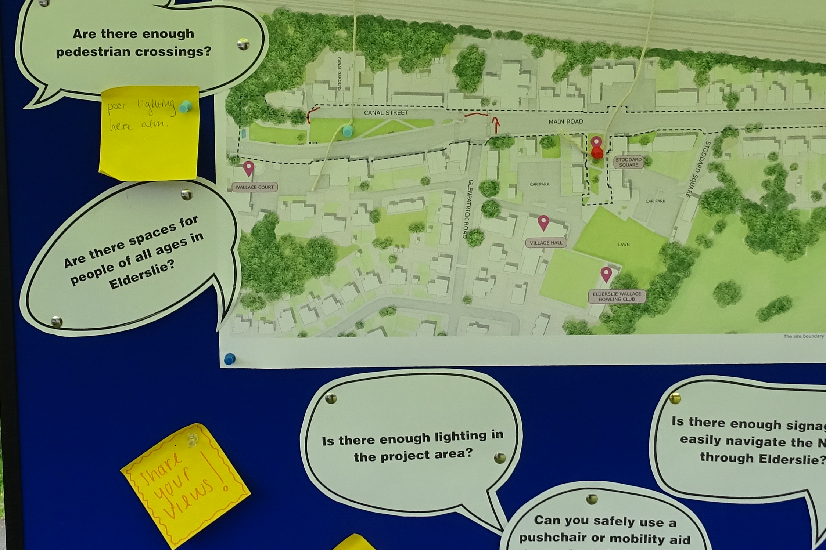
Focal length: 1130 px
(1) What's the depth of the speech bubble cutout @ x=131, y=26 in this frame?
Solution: 859 millimetres
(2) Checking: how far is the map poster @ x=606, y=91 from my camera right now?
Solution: 871 millimetres
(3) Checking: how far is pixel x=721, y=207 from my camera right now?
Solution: 875 millimetres
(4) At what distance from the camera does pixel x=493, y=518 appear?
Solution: 894 millimetres
